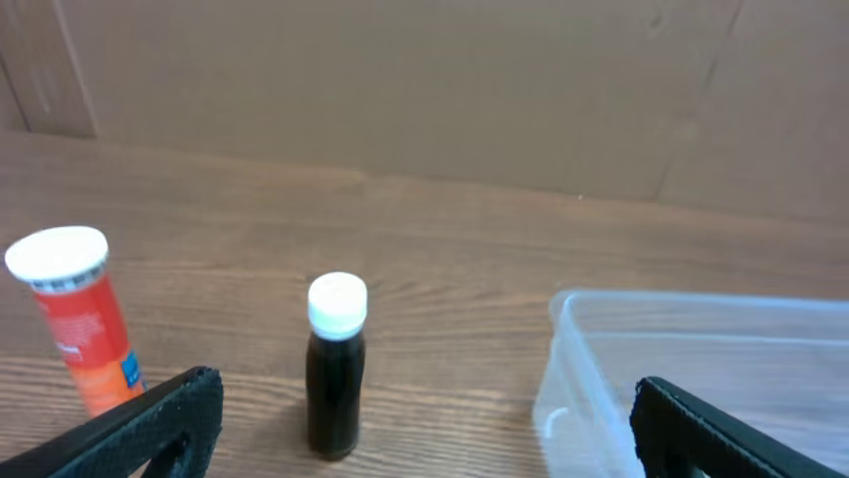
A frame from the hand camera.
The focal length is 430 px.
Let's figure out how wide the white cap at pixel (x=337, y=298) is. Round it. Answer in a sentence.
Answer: The white cap at pixel (x=337, y=298) is roughly 3 cm across.
